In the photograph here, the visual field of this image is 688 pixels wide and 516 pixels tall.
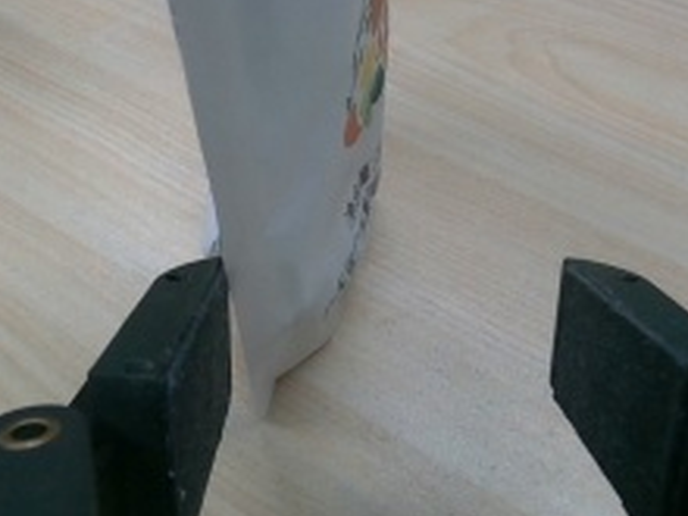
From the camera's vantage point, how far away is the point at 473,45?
0.231 metres

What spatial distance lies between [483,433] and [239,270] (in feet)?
0.259

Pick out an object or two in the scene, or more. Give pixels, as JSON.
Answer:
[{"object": "pouch", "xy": [301, 92]}]

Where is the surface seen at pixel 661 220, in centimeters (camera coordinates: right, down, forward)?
(8.7, -1.0, 18.6)

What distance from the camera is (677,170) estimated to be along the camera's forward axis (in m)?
0.197

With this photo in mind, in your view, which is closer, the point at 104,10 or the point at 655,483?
the point at 655,483

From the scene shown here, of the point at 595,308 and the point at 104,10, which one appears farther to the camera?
the point at 104,10

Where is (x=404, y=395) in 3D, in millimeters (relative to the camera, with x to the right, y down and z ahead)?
(14, 31, 153)

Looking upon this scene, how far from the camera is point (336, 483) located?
14.1 centimetres

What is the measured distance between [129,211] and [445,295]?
3.46 inches

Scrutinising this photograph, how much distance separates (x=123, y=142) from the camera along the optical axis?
0.659 ft

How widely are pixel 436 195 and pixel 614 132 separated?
2.44 inches

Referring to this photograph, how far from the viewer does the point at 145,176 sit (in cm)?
19.2

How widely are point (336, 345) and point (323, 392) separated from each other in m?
0.013

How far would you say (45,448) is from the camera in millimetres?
61

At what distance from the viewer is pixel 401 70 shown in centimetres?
22.1

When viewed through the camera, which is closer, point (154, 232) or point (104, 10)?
point (154, 232)

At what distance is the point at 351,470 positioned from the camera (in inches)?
5.61
